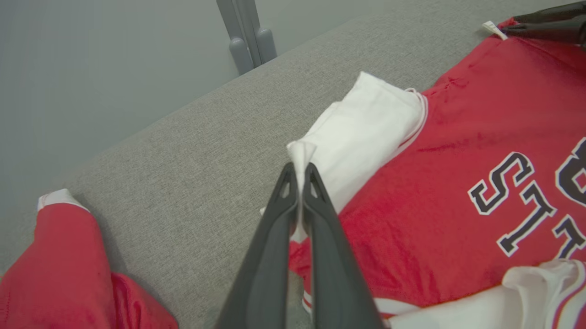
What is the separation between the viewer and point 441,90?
218mm

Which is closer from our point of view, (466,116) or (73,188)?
(466,116)

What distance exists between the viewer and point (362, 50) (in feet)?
0.904

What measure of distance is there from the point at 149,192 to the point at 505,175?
0.310 metres

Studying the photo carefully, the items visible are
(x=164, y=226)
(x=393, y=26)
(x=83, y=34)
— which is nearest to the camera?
(x=164, y=226)

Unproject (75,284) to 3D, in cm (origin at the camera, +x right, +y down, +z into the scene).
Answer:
(-14.7, 8.6, 14.2)

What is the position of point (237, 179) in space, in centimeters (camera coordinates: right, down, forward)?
(-4.9, 2.0, 20.1)

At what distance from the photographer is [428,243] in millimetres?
159

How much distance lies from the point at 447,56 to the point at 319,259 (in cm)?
29.1

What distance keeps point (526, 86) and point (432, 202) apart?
0.179 metres

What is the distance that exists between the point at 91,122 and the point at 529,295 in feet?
2.252

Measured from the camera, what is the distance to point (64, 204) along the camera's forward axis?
0.620 ft

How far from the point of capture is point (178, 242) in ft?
0.587

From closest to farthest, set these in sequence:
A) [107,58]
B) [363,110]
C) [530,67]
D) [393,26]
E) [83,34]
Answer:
1. [363,110]
2. [530,67]
3. [393,26]
4. [83,34]
5. [107,58]

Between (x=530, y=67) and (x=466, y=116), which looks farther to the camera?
(x=530, y=67)

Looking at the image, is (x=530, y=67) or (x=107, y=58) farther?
(x=107, y=58)

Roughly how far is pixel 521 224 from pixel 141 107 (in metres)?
0.648

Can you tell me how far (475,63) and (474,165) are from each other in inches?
5.08

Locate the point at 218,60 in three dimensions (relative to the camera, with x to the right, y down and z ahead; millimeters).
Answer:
(-178, -232, 530)

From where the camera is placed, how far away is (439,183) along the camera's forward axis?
6.99 inches

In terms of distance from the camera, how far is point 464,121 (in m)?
0.199

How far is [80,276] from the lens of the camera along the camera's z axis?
0.478ft

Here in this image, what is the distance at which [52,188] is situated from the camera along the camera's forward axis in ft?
0.747
